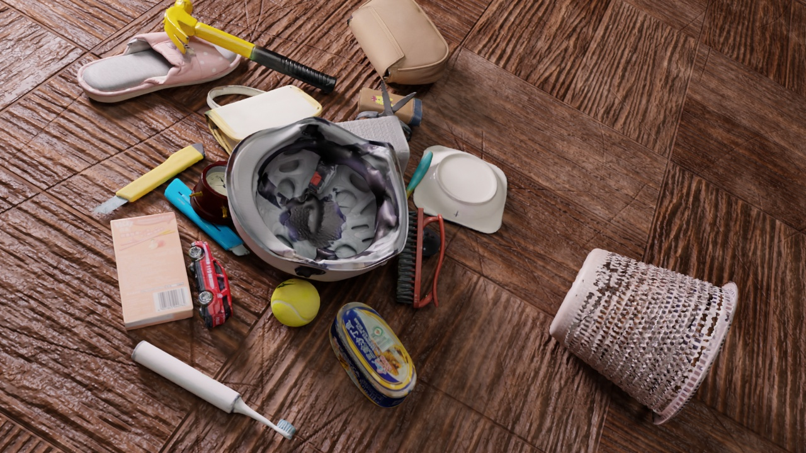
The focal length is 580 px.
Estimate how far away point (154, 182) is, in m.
0.852
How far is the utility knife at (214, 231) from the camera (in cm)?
84.4
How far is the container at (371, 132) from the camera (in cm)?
94.6
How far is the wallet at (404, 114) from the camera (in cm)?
104.2
